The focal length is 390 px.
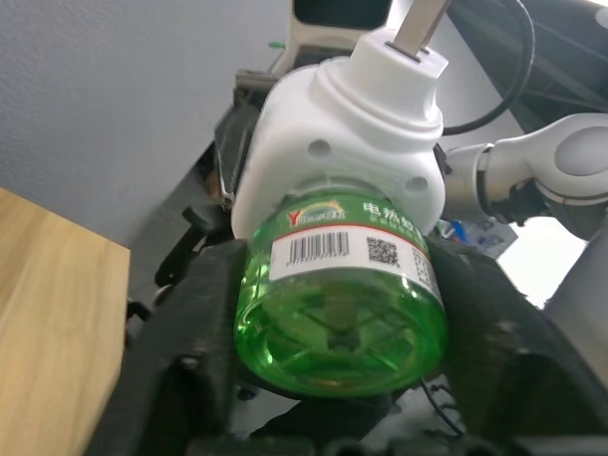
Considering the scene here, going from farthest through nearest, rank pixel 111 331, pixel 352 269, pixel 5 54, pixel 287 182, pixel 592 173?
pixel 5 54 → pixel 111 331 → pixel 592 173 → pixel 287 182 → pixel 352 269

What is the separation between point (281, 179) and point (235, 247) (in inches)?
0.82

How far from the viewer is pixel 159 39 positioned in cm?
61.0

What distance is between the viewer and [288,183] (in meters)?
0.099

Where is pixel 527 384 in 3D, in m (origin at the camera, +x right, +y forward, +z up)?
(0.039, 0.068, -0.027)

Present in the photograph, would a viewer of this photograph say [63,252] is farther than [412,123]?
Yes

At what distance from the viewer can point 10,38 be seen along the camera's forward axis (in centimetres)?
53.3

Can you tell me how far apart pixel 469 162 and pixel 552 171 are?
63 millimetres

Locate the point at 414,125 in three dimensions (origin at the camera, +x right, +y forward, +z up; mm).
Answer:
(25, 91, 24)

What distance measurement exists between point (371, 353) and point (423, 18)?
0.241 feet

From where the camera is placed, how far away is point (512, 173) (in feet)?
0.991

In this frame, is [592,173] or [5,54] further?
[5,54]

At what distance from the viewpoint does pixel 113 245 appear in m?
0.489

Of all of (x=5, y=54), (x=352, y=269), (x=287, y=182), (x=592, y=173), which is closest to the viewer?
(x=352, y=269)

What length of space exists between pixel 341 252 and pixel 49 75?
67.8 cm

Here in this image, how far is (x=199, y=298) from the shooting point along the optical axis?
0.252ft

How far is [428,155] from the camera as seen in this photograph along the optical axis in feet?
0.318

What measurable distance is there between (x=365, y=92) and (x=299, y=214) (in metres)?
0.034

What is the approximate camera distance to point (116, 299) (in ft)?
1.347

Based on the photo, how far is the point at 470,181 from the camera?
1.050ft

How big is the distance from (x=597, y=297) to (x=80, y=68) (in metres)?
0.688

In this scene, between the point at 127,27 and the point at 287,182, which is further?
the point at 127,27

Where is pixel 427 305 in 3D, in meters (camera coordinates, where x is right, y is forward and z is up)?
(0.023, 0.074, -0.014)
